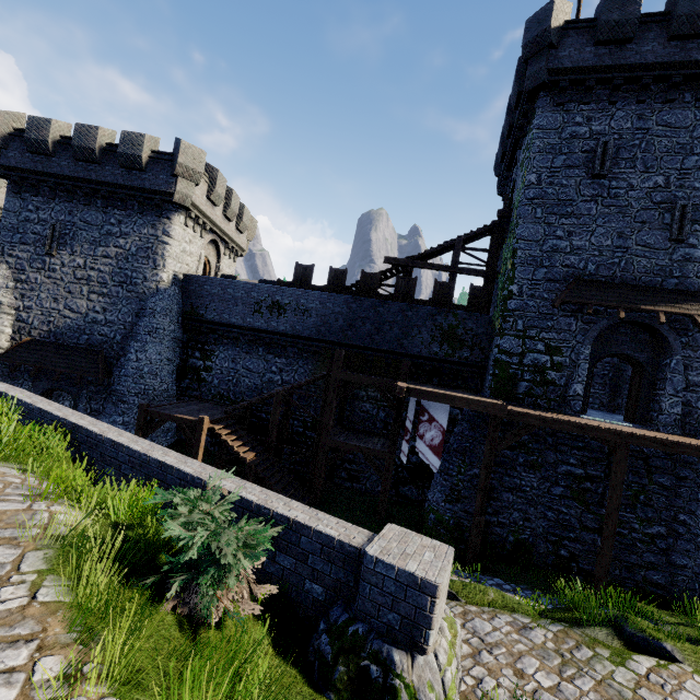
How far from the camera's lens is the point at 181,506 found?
3920 millimetres

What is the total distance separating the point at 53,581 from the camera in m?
3.27

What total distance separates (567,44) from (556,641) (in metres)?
21.0

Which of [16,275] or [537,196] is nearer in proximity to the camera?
[537,196]

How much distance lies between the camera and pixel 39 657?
8.29 feet

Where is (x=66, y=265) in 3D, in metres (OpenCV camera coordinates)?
(-15.76, -4.71, 19.44)

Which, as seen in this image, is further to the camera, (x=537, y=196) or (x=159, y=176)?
(x=159, y=176)

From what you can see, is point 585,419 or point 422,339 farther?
point 422,339

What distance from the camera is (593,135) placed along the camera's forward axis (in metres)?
14.9

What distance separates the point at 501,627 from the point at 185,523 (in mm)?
7131

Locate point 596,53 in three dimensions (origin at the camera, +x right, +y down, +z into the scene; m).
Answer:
(10.25, -12.34, 14.55)

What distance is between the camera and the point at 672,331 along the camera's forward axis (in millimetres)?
13703

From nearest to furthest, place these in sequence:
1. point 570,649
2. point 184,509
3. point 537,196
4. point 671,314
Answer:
1. point 184,509
2. point 570,649
3. point 671,314
4. point 537,196

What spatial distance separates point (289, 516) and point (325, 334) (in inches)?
562

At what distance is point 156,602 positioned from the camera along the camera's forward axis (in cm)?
373

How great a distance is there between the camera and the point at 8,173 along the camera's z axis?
19.1m

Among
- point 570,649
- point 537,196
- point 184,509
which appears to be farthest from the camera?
point 537,196

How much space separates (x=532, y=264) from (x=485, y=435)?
303 inches

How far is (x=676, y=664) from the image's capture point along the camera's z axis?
249 inches

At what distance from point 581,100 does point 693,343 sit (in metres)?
11.1

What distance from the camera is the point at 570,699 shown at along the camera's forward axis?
18.3 feet

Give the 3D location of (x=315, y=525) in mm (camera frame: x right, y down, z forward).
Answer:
(-507, 2584, 5152)

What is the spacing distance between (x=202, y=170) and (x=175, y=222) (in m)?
3.24
